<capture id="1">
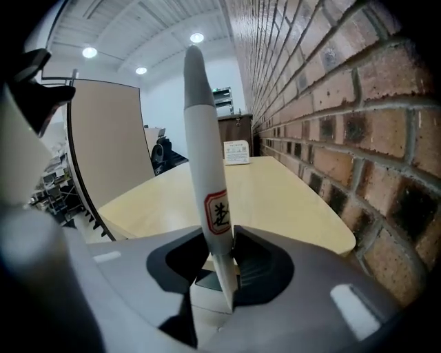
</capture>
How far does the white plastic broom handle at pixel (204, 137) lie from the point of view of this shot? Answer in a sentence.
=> The z-distance from the camera to the white plastic broom handle at pixel (204, 137) is 6.2cm.
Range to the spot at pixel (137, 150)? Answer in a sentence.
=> From where the picture was taken, the spot at pixel (137, 150) is about 108.8cm away.
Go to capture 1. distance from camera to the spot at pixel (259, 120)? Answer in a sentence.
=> The estimated depth of the spot at pixel (259, 120) from the camera is 87.7cm.
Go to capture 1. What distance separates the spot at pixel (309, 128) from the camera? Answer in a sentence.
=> The camera's distance to the spot at pixel (309, 128) comes out to 18.8cm.
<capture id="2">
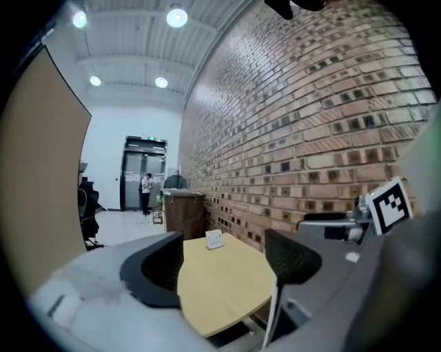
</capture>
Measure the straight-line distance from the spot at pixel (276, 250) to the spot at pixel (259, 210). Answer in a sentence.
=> The segment joining the spot at pixel (276, 250) and the spot at pixel (259, 210) has a length of 56.1cm.
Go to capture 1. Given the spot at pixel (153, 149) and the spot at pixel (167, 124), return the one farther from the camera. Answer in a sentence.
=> Between the spot at pixel (153, 149) and the spot at pixel (167, 124), the more distant from the lens is the spot at pixel (167, 124).
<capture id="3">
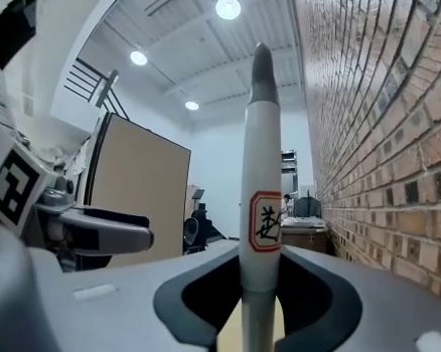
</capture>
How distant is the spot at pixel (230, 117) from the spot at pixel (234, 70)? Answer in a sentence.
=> The spot at pixel (234, 70) and the spot at pixel (230, 117) sit about 194.4cm from each other.
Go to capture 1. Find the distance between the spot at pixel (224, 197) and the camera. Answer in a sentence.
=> The camera's distance to the spot at pixel (224, 197) comes out to 7.2cm.
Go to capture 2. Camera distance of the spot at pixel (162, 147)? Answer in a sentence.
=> The spot at pixel (162, 147) lies at roughly 414.0cm from the camera.
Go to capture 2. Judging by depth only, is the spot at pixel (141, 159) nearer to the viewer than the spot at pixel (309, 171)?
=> no
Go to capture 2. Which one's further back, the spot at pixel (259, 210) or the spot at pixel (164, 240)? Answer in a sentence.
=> Comparing the spot at pixel (164, 240) and the spot at pixel (259, 210), the more distant object is the spot at pixel (259, 210).
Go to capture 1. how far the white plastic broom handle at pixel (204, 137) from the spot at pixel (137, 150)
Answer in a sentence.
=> The vector from the white plastic broom handle at pixel (204, 137) to the spot at pixel (137, 150) has a length of 150.7cm.
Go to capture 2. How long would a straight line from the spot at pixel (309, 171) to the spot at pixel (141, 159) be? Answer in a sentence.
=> The vector from the spot at pixel (309, 171) to the spot at pixel (141, 159) has a length of 517.9cm.
